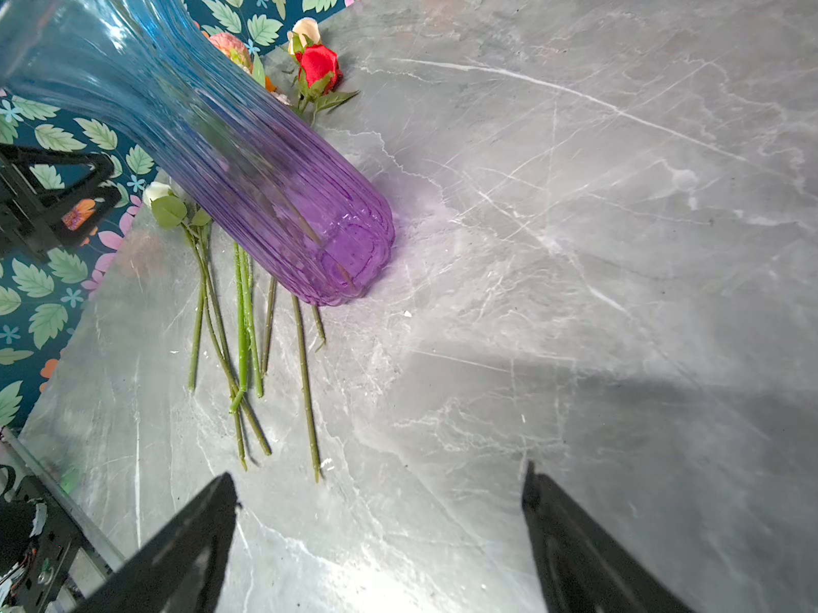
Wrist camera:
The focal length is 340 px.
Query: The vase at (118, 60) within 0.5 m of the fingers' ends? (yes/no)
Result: yes
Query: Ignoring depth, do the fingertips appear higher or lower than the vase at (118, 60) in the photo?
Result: lower
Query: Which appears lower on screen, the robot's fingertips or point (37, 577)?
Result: point (37, 577)
